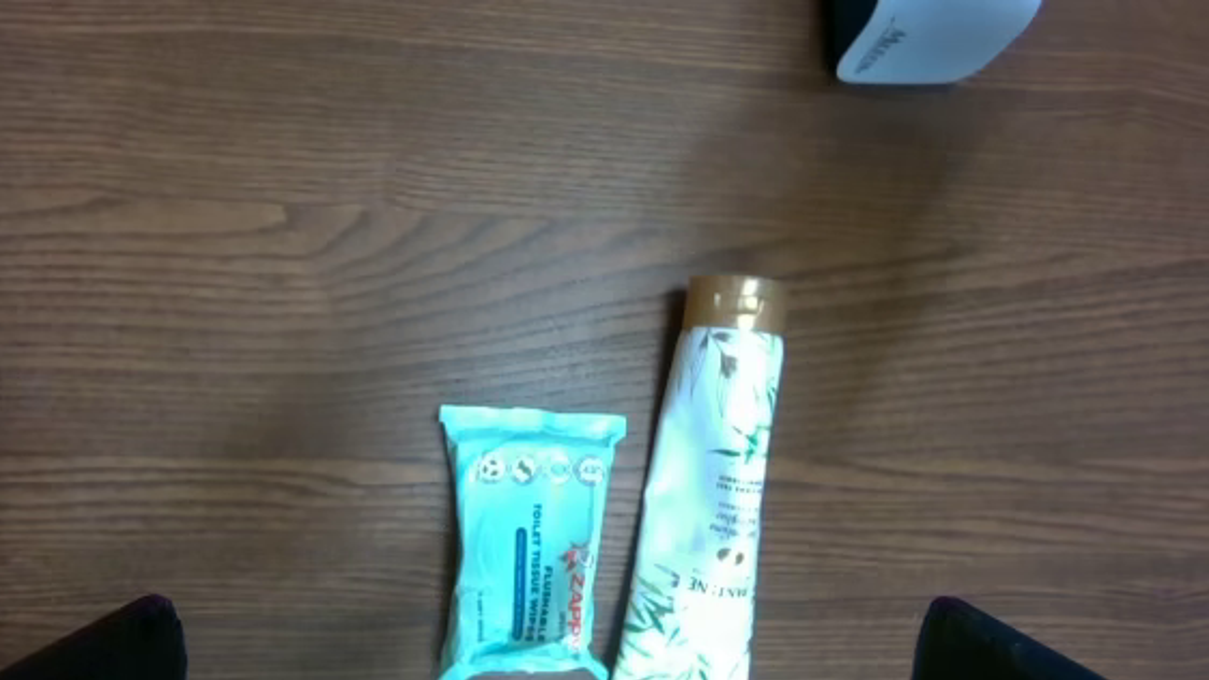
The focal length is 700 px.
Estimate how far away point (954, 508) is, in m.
0.375
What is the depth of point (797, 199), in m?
0.378
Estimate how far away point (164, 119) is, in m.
0.333
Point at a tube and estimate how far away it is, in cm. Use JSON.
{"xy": [689, 620], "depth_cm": 31.6}
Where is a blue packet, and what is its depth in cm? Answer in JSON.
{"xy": [530, 455], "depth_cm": 32.0}
